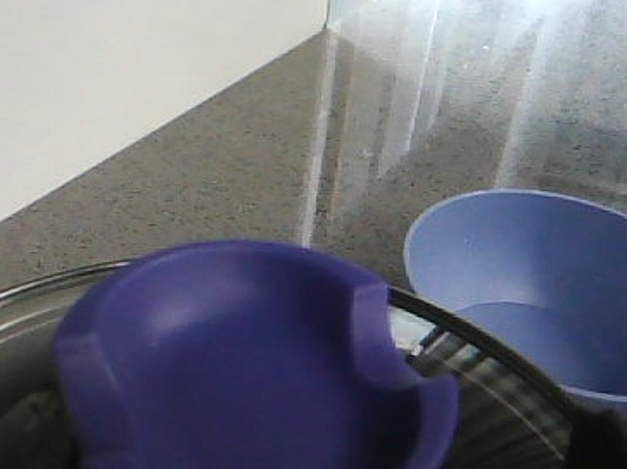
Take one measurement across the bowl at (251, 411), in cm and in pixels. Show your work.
Real size ≈ 5.0 cm
Opposite edges: (79, 445), (402, 354)
Size in pixels = √((402 - 79)² + (445 - 354)²) = 336 px
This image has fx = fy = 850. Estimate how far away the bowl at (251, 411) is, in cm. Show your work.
Depth = focal length × real size / size in pixels = 850 × 5.0 / 336 = 12.6 cm
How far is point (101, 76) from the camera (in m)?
0.495
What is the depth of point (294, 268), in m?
0.148
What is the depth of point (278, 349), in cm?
14.0
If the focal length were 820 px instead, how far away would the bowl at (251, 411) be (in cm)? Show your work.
Depth = focal length × real size / size in pixels = 820 × 5.0 / 336 = 12.2 cm
